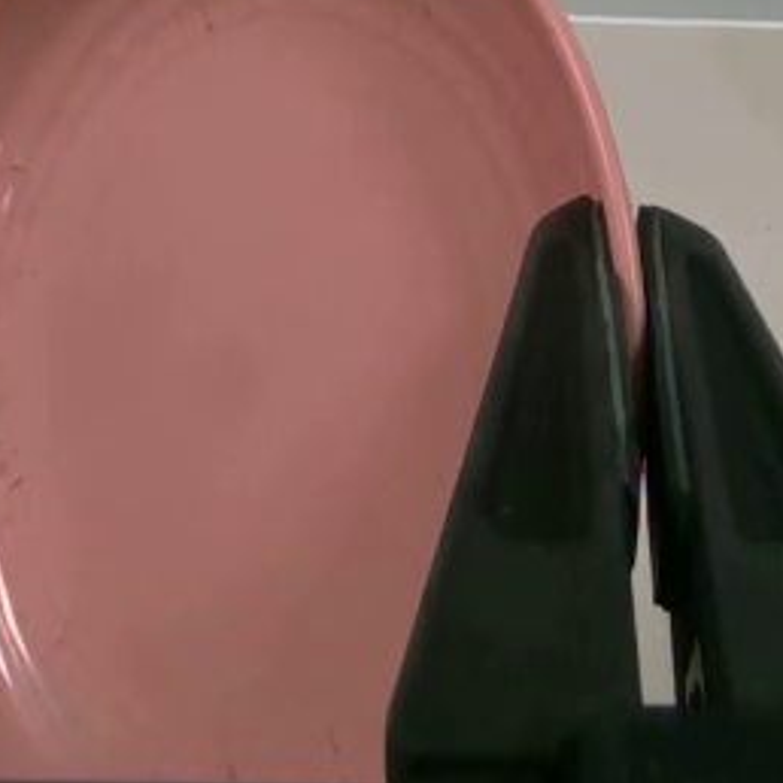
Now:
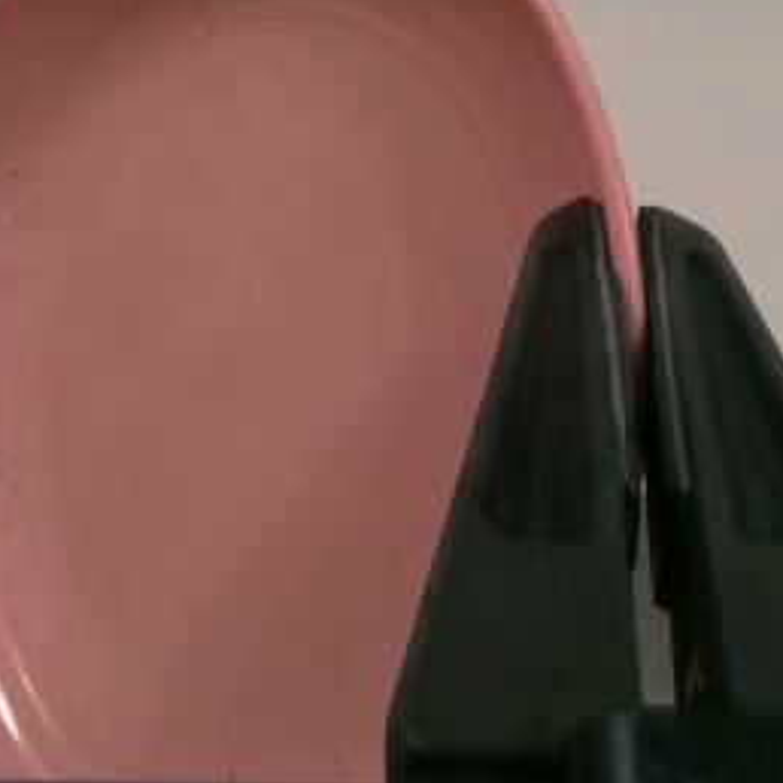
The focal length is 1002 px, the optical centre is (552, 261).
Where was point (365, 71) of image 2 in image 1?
moved
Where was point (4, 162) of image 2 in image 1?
moved
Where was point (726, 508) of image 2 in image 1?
on the gripper
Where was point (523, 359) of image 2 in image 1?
on the gripper
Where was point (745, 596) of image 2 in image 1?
on the gripper
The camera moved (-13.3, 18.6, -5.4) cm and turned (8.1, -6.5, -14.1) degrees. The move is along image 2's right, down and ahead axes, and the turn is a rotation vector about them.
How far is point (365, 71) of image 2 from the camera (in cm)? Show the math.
Same point in image 1: it moved, so can't triangulate
Estimated depth ≈ 16.0 cm
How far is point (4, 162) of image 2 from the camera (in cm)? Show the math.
Same point in image 1: it moved, so can't triangulate
Estimated depth ≈ 19.5 cm
